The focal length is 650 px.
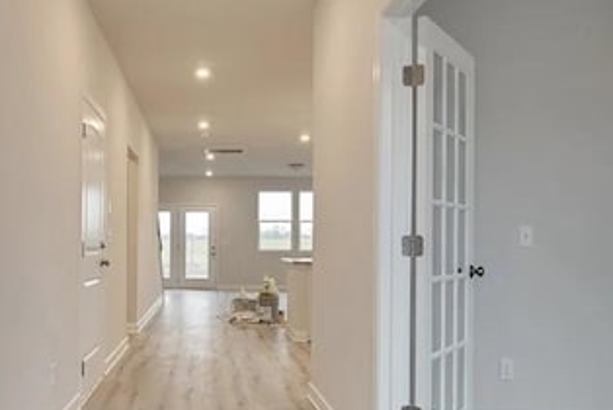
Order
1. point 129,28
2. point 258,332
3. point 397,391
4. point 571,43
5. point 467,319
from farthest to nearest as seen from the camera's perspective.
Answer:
point 258,332, point 129,28, point 571,43, point 467,319, point 397,391

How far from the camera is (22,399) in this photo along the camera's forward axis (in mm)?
2536

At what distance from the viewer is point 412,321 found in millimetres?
2768

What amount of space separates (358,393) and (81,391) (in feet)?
5.84

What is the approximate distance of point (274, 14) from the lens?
4637 millimetres

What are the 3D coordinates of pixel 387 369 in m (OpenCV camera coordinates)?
(0.32, 0.68, 2.74)

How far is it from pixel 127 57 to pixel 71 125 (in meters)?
1.98

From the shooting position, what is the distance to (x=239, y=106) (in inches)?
295

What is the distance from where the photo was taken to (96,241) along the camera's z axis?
448 centimetres

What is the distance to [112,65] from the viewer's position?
5.26 meters

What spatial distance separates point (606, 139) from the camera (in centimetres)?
392

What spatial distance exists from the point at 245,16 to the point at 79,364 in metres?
2.62

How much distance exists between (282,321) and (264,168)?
5.50m

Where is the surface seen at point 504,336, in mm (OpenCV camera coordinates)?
(1051, 730, 3767)

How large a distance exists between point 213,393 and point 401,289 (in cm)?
211

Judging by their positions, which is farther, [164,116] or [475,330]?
[164,116]

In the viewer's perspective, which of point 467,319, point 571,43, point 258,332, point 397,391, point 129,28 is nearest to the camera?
point 397,391

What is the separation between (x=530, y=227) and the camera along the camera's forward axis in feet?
12.5

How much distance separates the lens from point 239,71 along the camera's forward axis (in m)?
6.00

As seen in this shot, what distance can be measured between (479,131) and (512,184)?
0.34 meters

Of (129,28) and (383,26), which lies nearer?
(383,26)

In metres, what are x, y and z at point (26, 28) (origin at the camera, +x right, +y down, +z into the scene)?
(-1.24, -0.79, 2.78)

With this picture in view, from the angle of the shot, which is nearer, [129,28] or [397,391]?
[397,391]
